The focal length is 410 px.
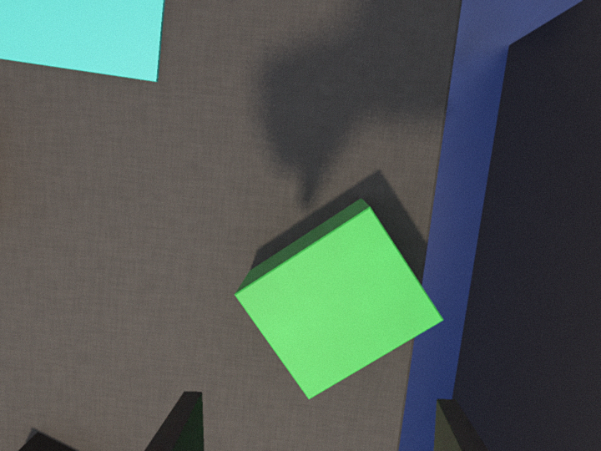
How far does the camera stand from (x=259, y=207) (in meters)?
0.272

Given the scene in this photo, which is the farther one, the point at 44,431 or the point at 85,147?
the point at 44,431

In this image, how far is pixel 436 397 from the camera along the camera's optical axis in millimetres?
951

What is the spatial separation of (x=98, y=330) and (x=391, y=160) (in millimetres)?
234

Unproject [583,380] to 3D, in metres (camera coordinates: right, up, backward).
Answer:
(0.353, -0.193, -0.514)

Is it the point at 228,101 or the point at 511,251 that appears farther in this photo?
the point at 511,251

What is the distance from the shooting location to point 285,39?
0.255 metres

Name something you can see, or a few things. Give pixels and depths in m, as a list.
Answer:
- box [336, 299]: 0.227 m

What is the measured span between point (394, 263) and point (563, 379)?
486mm

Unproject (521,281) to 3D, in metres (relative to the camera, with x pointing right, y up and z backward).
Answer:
(0.369, -0.093, -0.689)

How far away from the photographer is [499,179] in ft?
2.654

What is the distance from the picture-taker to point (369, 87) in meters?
0.257

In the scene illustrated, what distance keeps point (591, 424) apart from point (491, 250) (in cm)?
37.4

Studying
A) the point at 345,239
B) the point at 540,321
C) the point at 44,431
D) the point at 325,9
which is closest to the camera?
the point at 345,239

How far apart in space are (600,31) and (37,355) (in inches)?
28.67

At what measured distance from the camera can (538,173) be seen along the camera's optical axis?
2.186ft

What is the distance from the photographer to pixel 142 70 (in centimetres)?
25.9

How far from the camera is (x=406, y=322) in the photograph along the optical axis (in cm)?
22.7
